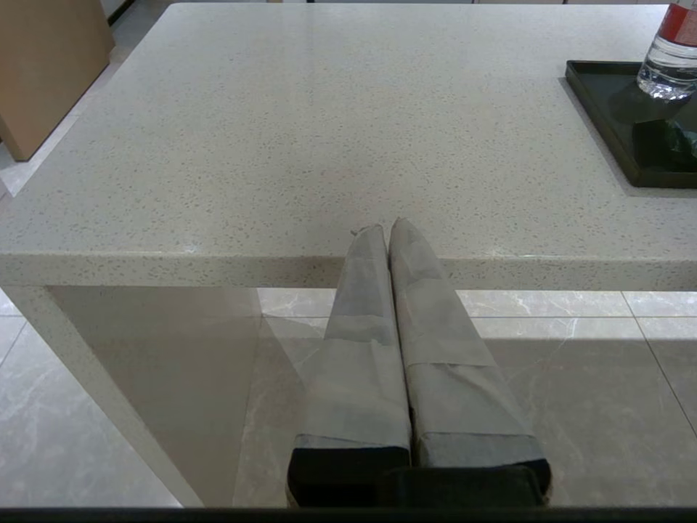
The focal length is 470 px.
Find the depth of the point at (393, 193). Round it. 0.43 m from the camera.
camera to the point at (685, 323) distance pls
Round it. I'd say 1.36 m.
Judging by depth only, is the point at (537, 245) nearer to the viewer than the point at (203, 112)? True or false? True
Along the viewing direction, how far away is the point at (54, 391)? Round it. That's 1.26 m.
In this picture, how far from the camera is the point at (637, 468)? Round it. The depth is 1.10 m.
